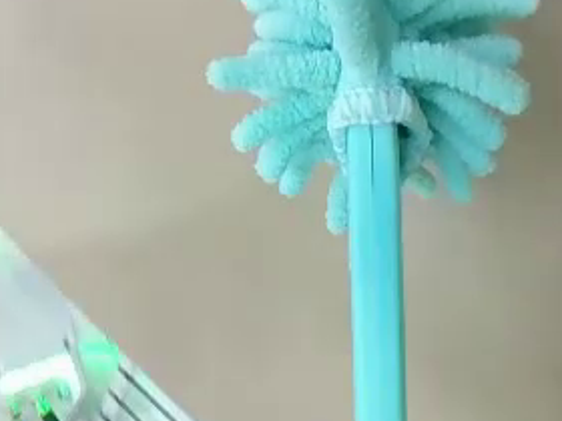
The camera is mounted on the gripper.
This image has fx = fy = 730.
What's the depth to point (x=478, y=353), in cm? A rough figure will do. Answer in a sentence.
The z-distance from the camera to point (x=478, y=353) is 31 centimetres.

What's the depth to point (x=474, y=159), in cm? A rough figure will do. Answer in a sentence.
The z-distance from the camera to point (x=474, y=159) is 14 centimetres.

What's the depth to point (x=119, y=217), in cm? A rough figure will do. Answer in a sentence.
The z-distance from the camera to point (x=119, y=217) is 46 centimetres.

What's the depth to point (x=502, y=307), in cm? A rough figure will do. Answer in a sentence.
The z-distance from the camera to point (x=502, y=307) is 31 centimetres.

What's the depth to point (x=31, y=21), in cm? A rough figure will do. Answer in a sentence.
The z-distance from the camera to point (x=31, y=21) is 52 centimetres.

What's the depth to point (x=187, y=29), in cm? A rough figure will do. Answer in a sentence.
The z-distance from the camera to point (x=187, y=29) is 41 centimetres.

